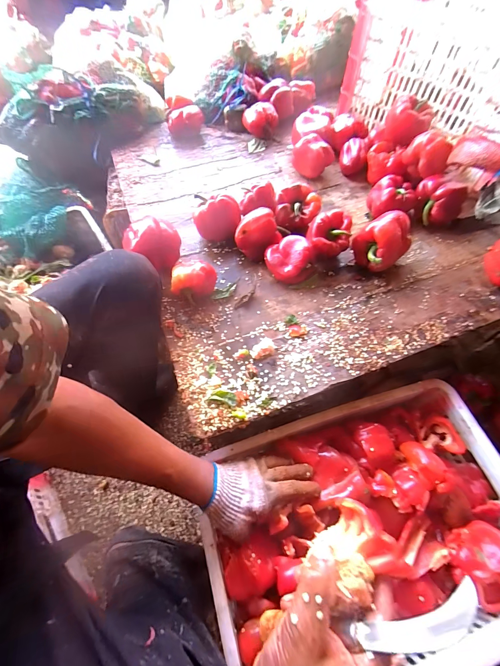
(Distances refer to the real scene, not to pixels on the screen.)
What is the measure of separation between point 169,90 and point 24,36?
0.53m

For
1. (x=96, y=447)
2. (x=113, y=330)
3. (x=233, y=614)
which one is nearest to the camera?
(x=96, y=447)

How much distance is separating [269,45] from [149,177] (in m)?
0.73

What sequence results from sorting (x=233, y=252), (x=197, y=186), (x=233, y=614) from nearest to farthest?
1. (x=233, y=614)
2. (x=233, y=252)
3. (x=197, y=186)

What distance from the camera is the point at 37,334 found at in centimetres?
25.2

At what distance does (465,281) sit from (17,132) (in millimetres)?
1176

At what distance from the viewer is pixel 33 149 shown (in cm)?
84.2

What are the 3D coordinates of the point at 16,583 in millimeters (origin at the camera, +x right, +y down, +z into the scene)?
(-252, 271, 317)

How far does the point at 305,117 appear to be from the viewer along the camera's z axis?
2.674ft

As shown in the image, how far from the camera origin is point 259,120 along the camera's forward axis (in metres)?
0.86

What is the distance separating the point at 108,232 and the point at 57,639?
77.5 centimetres

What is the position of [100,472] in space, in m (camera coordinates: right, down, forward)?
(-0.178, 0.166, 0.350)

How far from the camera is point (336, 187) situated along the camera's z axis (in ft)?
2.56

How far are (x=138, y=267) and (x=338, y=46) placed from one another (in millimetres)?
1122

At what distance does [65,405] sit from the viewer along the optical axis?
0.29 m

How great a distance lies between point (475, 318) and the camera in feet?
1.86

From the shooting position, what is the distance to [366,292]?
0.59 meters

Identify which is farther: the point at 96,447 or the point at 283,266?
the point at 283,266

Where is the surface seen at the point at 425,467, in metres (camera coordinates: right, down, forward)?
(0.295, 0.226, 0.493)

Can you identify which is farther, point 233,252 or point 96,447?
point 233,252

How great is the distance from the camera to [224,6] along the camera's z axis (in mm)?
1111

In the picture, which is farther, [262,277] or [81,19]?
[81,19]

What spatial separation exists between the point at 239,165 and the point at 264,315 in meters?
0.51
